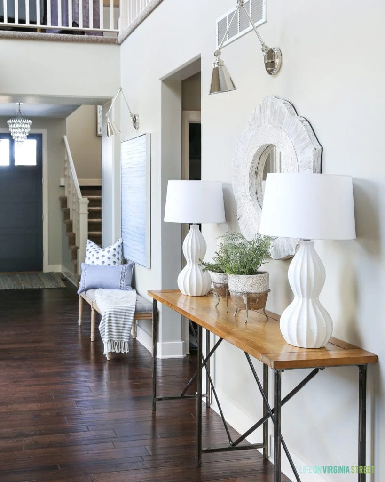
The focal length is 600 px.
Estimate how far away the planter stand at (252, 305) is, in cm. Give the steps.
Edges: (230, 292), (269, 292)
Actual size ≈ 18.8 cm
Size in the image = 269 - 230 = 39 px
Distance = focal length × actual size / size in the image = 600 × 18.8 / 39 = 289.2 cm
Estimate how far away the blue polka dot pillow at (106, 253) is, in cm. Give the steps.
Edges: (85, 252), (122, 252)
Actual size ≈ 38.2 cm
Size in the image = 122 - 85 = 37 px
Distance = focal length × actual size / size in the image = 600 × 38.2 / 37 = 619.5 cm
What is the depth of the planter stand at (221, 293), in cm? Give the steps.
Edges: (226, 284), (226, 312)
Actual size ≈ 15.0 cm
Size in the image = 312 - 284 = 28 px
Distance = focal length × actual size / size in the image = 600 × 15.0 / 28 = 321.4 cm
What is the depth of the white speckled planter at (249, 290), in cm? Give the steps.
Edges: (228, 289), (270, 289)
Actual size ≈ 19.8 cm
Size in the image = 270 - 228 = 42 px
Distance = focal length × actual size / size in the image = 600 × 19.8 / 42 = 282.9 cm
